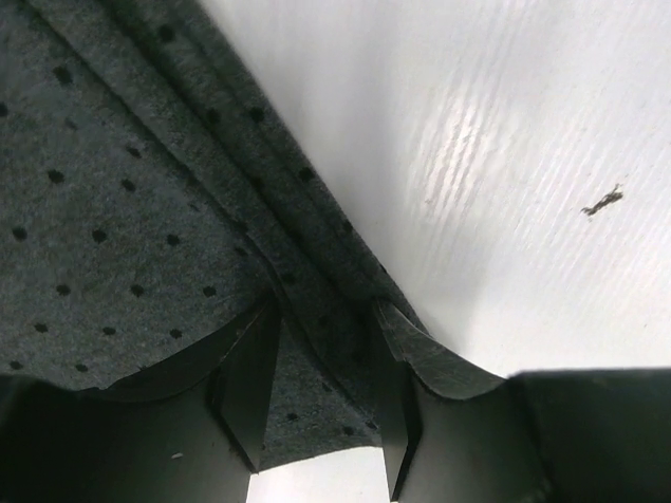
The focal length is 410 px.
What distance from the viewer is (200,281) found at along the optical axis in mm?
143

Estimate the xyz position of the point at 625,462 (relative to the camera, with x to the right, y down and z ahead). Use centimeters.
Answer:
(2.1, 1.5, 2.9)

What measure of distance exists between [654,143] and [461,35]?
0.218 ft

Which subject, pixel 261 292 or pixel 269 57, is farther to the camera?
pixel 261 292

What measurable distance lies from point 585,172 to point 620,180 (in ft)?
0.038

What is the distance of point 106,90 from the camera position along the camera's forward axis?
0.372 ft

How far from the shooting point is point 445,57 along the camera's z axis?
0.111 m

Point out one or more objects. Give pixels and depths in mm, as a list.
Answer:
- skirt (125, 188): 127 mm

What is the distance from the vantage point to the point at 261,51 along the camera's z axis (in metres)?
0.112

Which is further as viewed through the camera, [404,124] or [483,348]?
[483,348]

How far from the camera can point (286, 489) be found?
0.685ft

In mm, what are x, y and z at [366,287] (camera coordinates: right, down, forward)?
(11, 13, 143)

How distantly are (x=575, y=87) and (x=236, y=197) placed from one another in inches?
4.01

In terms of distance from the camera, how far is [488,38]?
109 millimetres

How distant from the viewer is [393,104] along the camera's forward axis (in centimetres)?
11.8

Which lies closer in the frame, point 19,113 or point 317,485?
point 19,113

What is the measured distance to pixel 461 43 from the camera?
10.9 cm

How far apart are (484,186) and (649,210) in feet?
0.177
